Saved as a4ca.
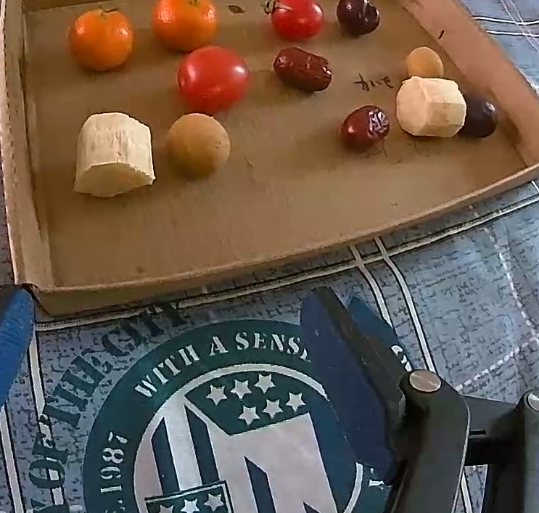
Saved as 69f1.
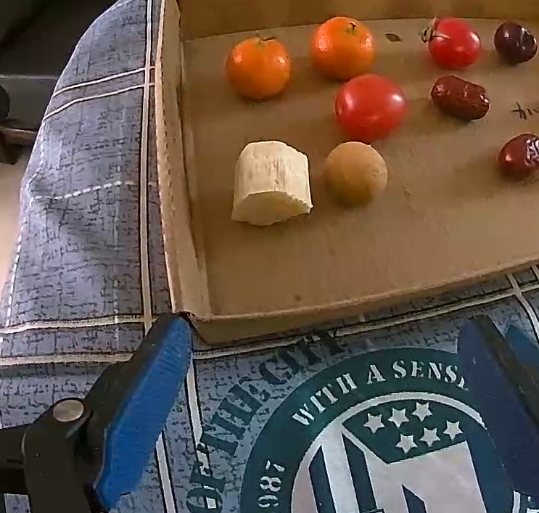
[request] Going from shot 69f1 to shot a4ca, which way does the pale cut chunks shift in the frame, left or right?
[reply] left
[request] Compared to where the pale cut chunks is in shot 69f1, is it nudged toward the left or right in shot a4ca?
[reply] left
